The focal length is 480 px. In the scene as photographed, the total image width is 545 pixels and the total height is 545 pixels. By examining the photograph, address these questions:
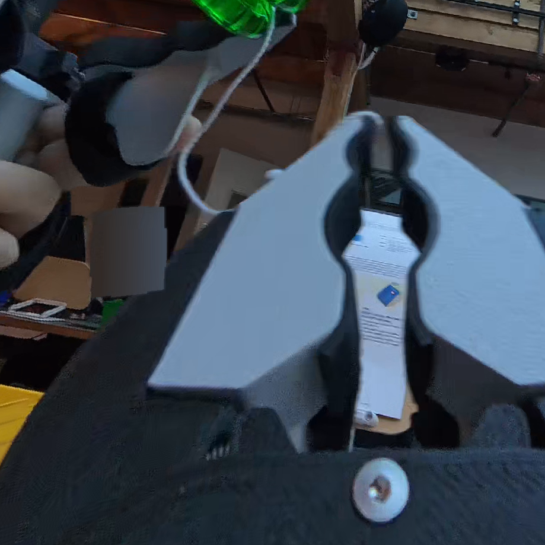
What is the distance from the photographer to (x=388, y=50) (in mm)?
4005

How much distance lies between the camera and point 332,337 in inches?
2.95

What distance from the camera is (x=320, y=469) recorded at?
0.192ft

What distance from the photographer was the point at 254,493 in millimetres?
59

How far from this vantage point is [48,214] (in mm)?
211

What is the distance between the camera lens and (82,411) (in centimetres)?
7.5
